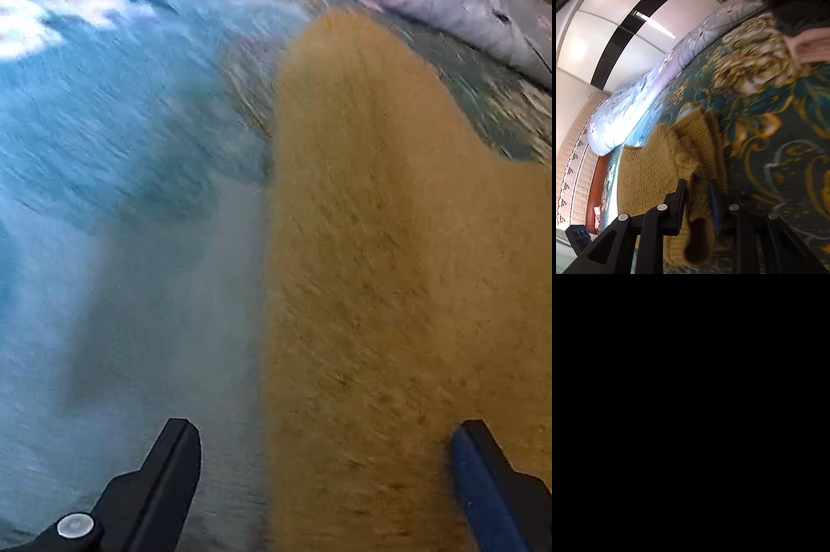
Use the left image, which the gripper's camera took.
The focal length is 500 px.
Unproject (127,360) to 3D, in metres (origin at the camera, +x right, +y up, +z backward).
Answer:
(-0.054, -0.030, -0.173)

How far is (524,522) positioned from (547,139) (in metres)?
0.55

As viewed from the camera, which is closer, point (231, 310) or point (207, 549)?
point (207, 549)

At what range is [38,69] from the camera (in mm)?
255

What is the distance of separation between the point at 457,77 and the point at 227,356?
1.489 feet

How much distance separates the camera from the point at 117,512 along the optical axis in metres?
0.08

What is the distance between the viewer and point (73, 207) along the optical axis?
0.20m

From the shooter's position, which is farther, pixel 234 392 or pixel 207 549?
pixel 234 392

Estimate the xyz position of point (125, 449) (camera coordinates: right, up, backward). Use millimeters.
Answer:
(-50, -56, -153)

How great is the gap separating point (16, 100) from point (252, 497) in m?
0.23

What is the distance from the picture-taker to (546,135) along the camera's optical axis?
1.678ft

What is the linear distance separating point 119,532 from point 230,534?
0.285ft

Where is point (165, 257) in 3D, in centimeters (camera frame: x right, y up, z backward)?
(-4.7, 0.8, -20.6)

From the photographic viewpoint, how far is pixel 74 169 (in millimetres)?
218

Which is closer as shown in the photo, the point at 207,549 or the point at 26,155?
the point at 207,549

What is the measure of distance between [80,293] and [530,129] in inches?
19.98

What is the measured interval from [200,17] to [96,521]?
1.247 ft

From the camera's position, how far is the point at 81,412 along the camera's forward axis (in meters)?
0.15

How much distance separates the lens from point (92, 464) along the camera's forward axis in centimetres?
14.5

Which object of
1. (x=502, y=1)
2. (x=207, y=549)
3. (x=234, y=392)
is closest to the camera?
(x=207, y=549)

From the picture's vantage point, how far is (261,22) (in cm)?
39.0

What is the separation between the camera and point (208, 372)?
0.18m

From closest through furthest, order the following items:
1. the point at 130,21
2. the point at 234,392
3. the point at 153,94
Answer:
the point at 234,392, the point at 153,94, the point at 130,21
